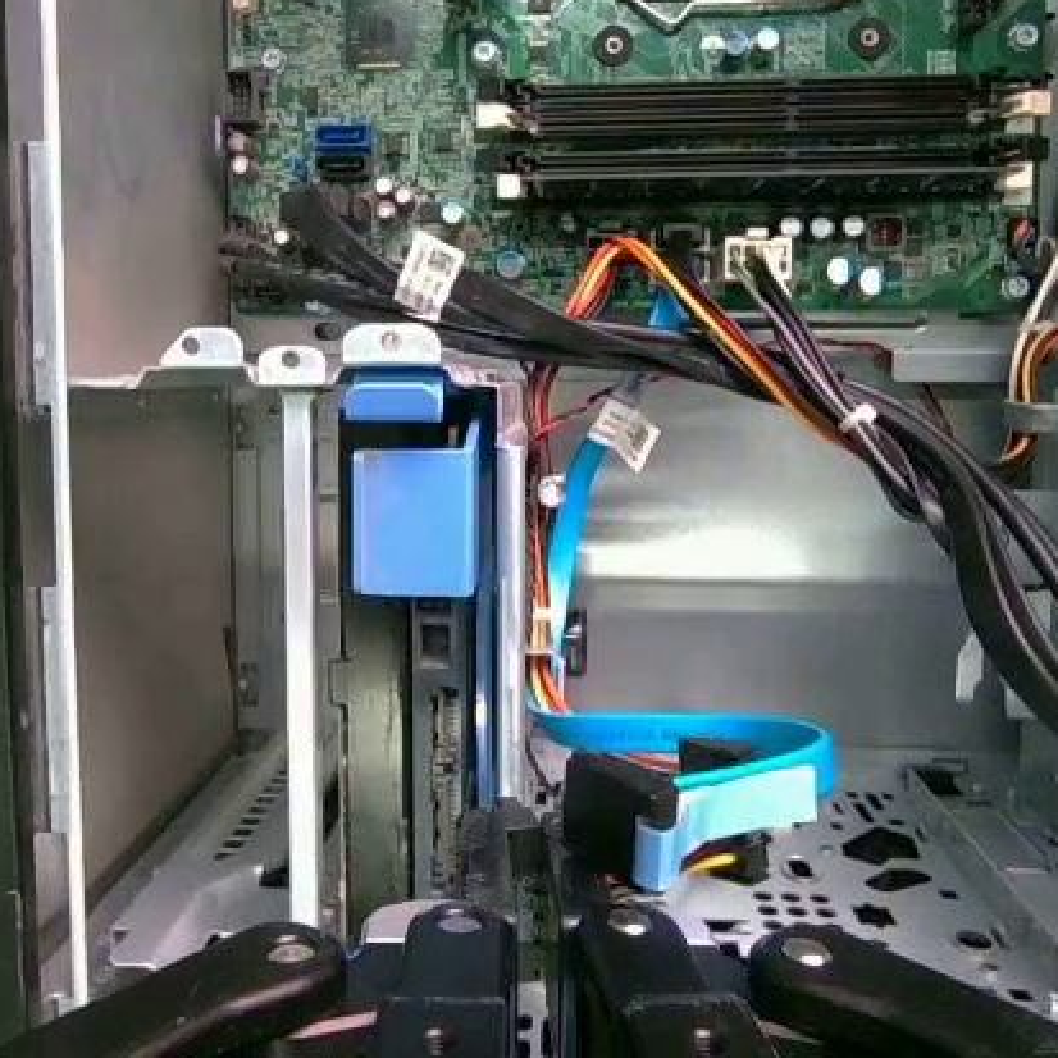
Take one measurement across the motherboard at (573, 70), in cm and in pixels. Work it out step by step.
Real span ≈ 24.0 cm
Opposite edges: (231, 70), (1043, 70)
Span in pixels = 1043 - 231 = 812 px
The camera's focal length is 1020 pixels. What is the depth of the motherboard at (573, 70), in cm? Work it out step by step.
Depth = focal length * real span / span in pixels = 1020 * 24.0 / 812 = 30.1 cm
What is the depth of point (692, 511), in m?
0.330
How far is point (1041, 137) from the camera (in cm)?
27.7
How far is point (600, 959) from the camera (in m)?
0.102
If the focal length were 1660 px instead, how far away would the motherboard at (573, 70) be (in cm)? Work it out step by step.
Depth = focal length * real span / span in pixels = 1660 * 24.0 / 812 = 49.1 cm
